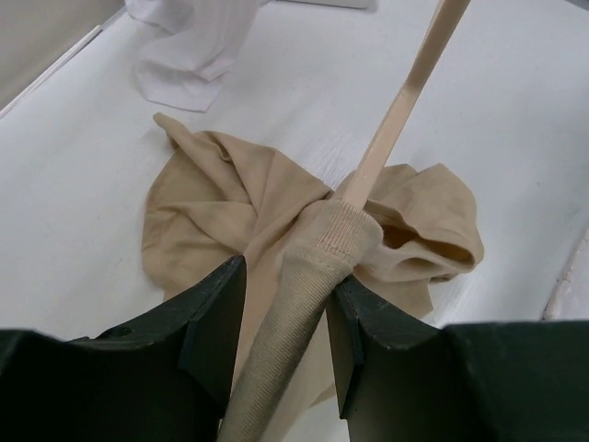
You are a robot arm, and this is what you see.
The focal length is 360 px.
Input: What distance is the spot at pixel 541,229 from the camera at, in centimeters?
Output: 43.0 centimeters.
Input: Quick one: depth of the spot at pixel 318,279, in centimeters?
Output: 10.7 centimeters.
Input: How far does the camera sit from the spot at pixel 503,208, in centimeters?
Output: 43.9 centimeters.
